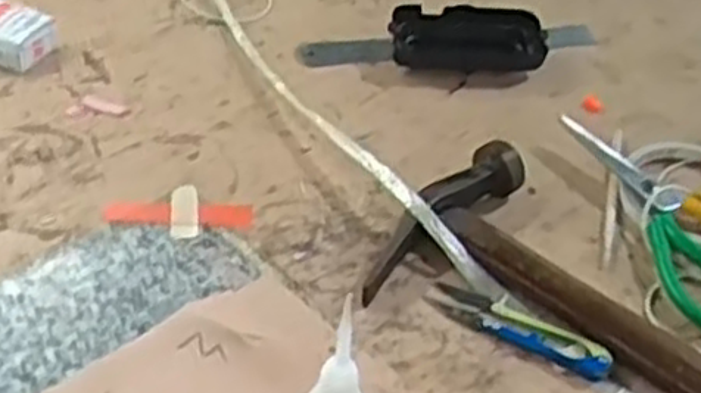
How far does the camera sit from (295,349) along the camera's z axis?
0.478 meters

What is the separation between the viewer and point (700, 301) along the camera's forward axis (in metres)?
0.557

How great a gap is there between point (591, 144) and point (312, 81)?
0.193 metres

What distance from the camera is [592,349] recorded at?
1.690 feet

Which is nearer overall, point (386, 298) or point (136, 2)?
point (386, 298)

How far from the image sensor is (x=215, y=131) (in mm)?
634

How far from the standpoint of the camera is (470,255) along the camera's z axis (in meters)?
0.552

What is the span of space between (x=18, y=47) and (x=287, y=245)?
0.237m

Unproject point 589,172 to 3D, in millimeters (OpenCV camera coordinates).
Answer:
(153, -15, 627)

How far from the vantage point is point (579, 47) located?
27.49 inches

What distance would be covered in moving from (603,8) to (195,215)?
0.377m

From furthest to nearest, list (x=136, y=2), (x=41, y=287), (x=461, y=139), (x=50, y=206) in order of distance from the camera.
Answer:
1. (x=136, y=2)
2. (x=461, y=139)
3. (x=50, y=206)
4. (x=41, y=287)

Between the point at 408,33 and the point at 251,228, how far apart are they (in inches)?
8.55

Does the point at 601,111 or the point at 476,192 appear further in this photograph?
the point at 601,111

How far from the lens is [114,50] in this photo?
0.687m

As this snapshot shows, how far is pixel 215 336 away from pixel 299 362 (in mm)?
45

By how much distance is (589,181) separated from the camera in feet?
2.049

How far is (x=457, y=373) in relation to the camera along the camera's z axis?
51.2 cm

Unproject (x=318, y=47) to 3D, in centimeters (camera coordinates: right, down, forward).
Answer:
(-2.2, -10.5, 69.8)

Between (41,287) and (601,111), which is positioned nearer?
(41,287)

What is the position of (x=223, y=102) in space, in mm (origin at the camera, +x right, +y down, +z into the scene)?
(-85, -63, 658)

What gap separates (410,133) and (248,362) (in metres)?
0.233

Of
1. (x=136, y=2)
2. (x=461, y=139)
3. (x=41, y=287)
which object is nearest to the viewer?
(x=41, y=287)
